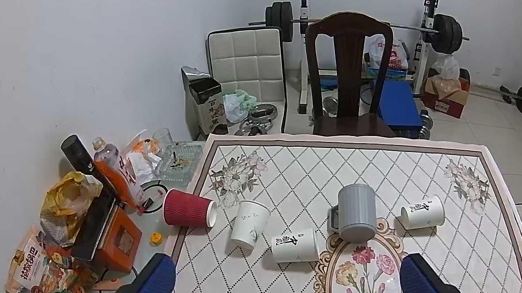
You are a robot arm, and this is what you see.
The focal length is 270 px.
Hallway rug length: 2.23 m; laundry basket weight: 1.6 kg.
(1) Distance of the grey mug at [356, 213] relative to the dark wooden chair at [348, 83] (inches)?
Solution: about 36.9 inches
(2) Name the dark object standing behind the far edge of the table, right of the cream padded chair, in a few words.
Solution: A dark wooden chair
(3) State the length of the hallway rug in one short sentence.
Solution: The hallway rug is 2.23 m long.
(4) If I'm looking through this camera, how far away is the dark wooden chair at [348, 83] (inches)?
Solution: about 50.5 inches
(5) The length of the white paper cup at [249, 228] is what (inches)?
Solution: about 3.9 inches
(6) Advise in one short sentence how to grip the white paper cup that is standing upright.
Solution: Close gently around its sides so the thin paper wall isn't crushed.
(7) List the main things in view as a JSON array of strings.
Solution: ["grey mug", "red ribbed cup", "white paper cups", "table with floral cover", "dark wooden chair", "cream padded chair", "barbell", "plastic bags", "cardboard box", "bottle"]
